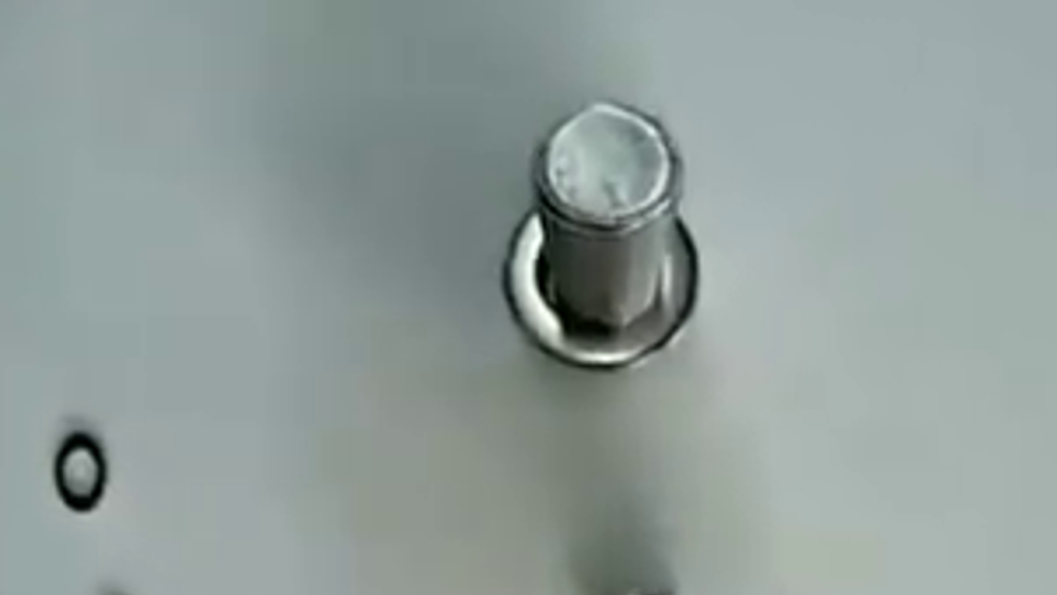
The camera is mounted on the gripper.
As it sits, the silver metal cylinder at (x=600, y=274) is 6.6 centimetres tall.
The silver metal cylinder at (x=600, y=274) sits 10.3 centimetres from the camera.
